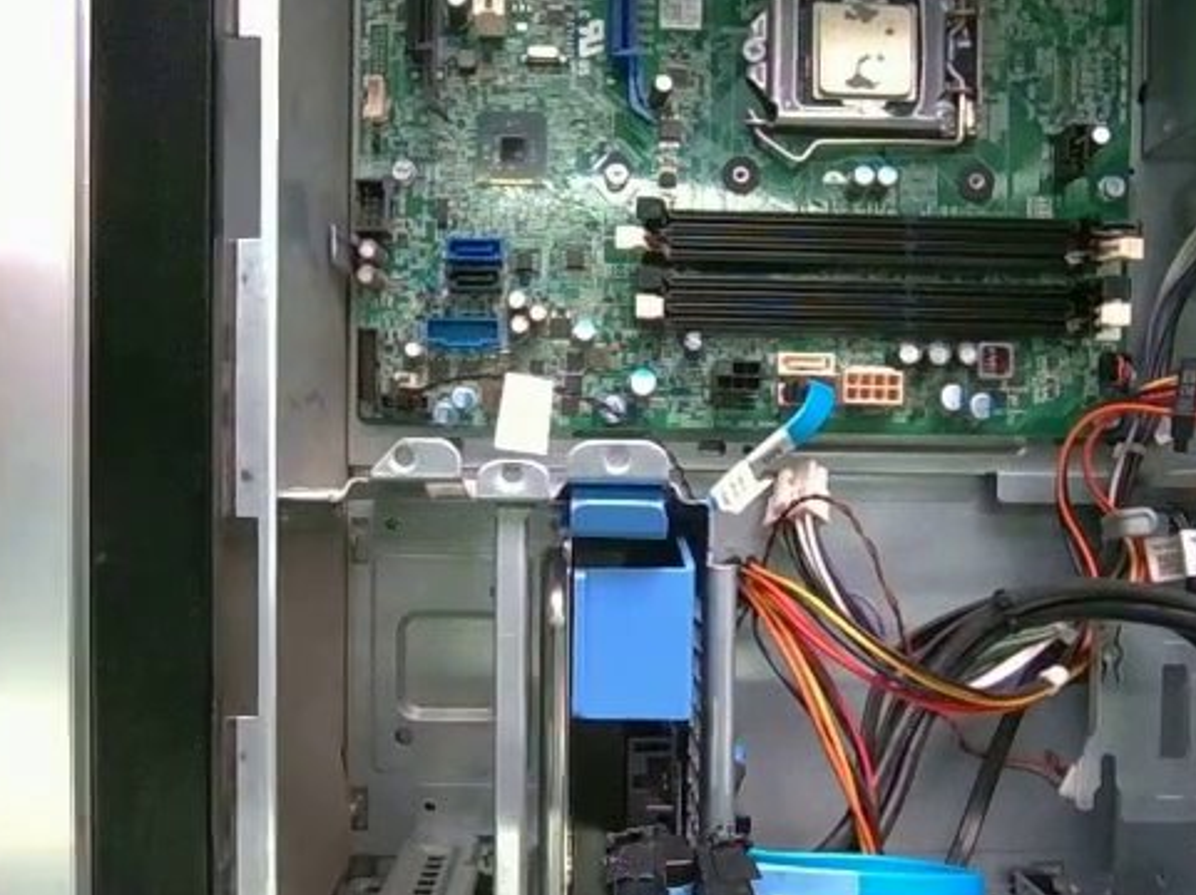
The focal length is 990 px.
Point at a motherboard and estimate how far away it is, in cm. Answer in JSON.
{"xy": [697, 160], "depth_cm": 31.5}
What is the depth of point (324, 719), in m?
0.289
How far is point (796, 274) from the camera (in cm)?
31.3
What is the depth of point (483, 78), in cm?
31.2
